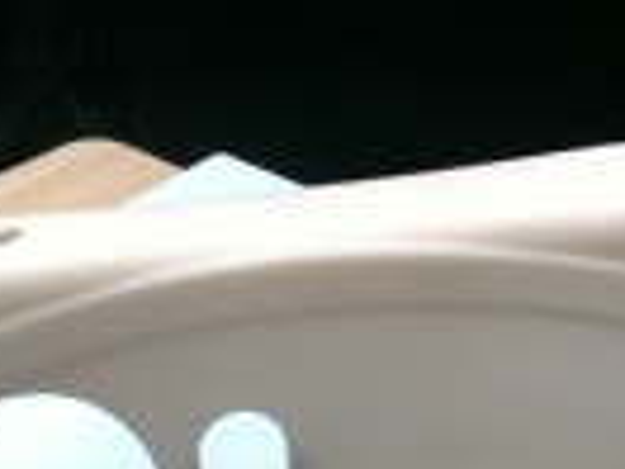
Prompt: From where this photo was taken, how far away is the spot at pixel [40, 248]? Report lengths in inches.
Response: About 3.0 inches.

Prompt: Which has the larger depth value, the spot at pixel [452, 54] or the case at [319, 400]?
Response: The spot at pixel [452, 54] is farther.

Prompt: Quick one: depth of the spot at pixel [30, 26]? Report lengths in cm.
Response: Somewhere near 135.3 centimeters.

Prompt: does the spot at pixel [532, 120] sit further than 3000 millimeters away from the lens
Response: no

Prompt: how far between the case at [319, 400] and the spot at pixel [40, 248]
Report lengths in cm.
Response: Best guess: 2.5 centimeters.

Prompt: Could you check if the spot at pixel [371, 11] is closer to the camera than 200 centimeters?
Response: yes

